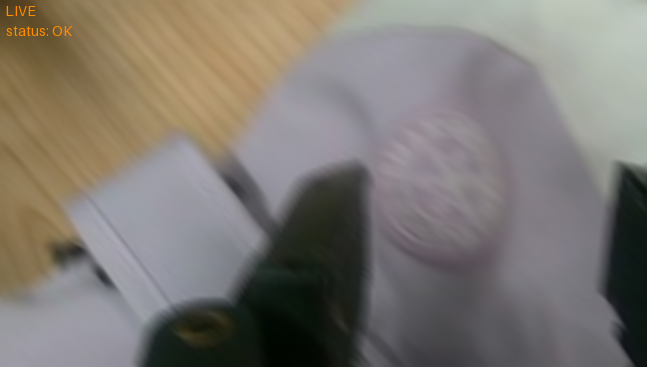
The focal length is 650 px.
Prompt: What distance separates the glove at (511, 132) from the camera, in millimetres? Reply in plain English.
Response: Close to 131 mm.

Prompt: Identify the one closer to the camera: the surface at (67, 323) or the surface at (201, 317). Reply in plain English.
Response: The surface at (201, 317), I think.

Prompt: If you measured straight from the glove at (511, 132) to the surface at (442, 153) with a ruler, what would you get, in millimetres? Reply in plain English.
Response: I get 16 mm.

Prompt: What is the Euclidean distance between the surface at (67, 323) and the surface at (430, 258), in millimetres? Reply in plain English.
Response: About 69 mm apart.

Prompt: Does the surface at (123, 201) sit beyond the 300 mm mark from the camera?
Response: Nope.

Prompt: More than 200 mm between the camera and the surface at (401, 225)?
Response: Nope.

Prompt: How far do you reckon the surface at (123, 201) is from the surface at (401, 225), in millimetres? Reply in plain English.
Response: It comes to 52 mm.

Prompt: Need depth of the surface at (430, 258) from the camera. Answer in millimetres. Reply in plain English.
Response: It's about 124 mm away.

